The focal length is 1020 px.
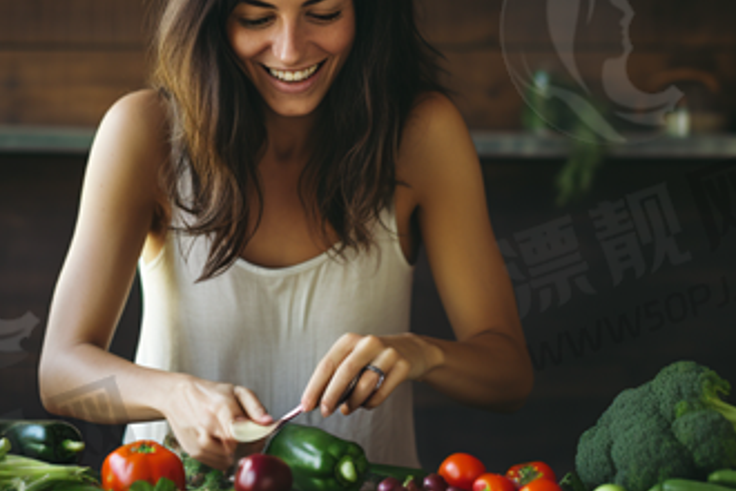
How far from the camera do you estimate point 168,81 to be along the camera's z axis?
1550 mm

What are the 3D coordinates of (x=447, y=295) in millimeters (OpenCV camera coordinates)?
(132, 83, 1714)

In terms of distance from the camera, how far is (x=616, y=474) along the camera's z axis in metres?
1.18

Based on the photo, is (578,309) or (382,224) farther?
(578,309)

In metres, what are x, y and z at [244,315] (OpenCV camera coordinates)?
(-0.20, 0.11, 1.62)

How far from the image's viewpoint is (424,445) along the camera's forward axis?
8.83 ft

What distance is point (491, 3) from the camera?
102 inches

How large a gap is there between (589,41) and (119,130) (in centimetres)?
147

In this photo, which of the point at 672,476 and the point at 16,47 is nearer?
the point at 672,476

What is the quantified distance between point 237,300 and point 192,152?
9.6 inches

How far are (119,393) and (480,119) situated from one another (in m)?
1.48

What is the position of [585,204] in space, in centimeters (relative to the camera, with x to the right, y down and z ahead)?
(57, -11, 268)

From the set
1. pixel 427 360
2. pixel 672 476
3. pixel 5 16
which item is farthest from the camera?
pixel 5 16

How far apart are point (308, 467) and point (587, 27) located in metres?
1.80

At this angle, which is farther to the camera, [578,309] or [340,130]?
[578,309]

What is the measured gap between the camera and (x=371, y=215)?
165 centimetres

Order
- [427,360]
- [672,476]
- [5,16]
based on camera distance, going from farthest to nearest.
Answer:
[5,16]
[427,360]
[672,476]

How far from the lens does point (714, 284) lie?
9.00 feet

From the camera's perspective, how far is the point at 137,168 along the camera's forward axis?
61.9 inches

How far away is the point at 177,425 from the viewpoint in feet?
4.16

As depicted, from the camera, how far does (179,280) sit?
5.38ft

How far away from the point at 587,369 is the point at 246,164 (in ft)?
4.83

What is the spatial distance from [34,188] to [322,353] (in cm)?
129
